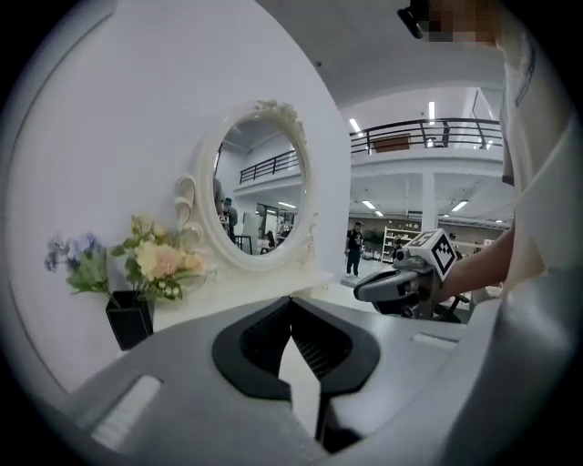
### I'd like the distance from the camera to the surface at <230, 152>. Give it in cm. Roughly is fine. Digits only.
40

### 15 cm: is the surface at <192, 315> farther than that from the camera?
Yep.

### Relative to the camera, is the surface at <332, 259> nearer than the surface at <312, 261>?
Nope.

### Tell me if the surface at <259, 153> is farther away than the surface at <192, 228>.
Yep.

